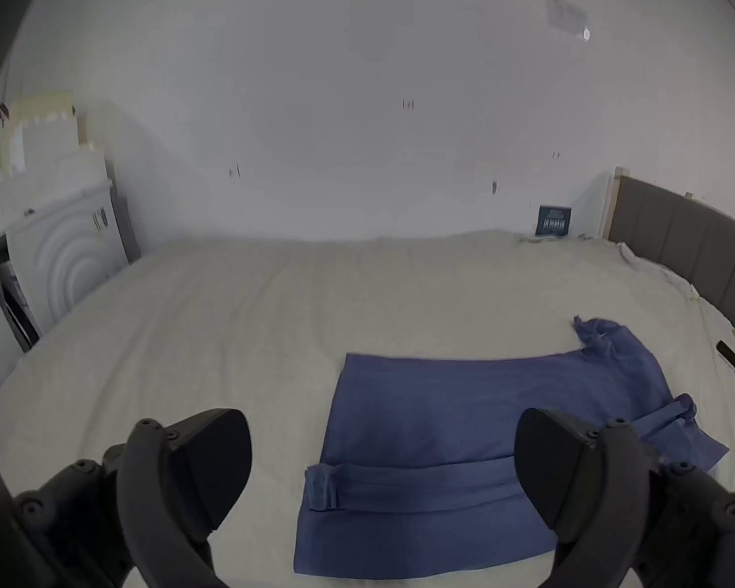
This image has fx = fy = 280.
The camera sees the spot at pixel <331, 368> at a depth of 42.8 centimetres.
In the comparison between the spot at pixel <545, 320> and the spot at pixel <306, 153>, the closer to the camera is the spot at pixel <545, 320>.
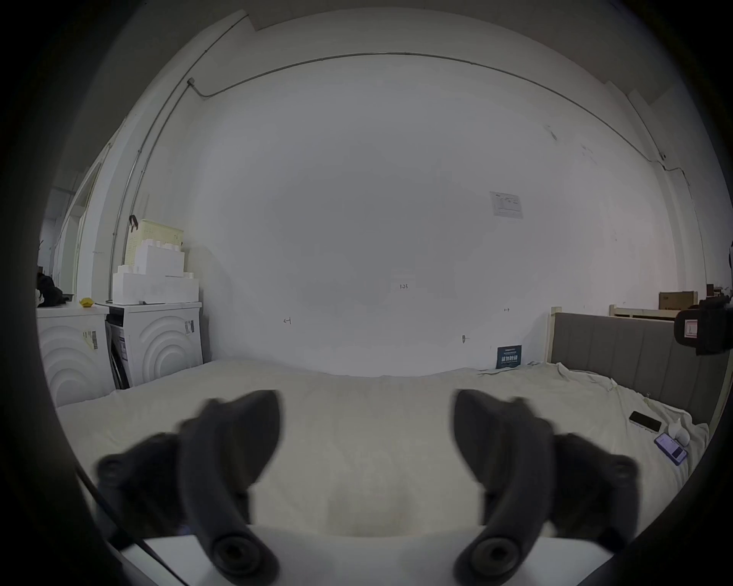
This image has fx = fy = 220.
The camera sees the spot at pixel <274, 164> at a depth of 119.2 centimetres.
